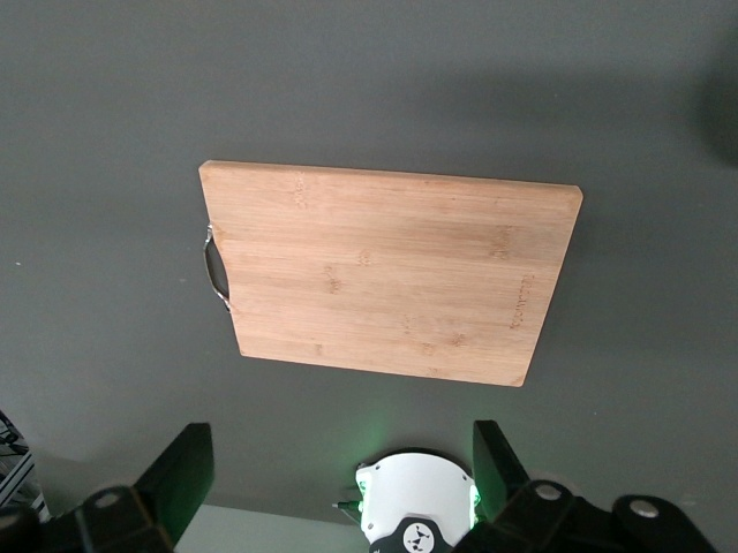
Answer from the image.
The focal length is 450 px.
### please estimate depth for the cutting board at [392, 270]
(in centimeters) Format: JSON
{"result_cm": 43.0}

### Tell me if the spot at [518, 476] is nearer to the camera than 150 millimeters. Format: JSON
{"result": true}

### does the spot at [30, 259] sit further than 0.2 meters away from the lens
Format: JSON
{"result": true}

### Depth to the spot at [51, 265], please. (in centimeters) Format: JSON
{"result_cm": 50.9}

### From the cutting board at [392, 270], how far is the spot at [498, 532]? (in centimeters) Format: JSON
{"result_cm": 35.1}

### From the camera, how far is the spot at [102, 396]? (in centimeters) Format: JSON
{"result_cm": 64.9}

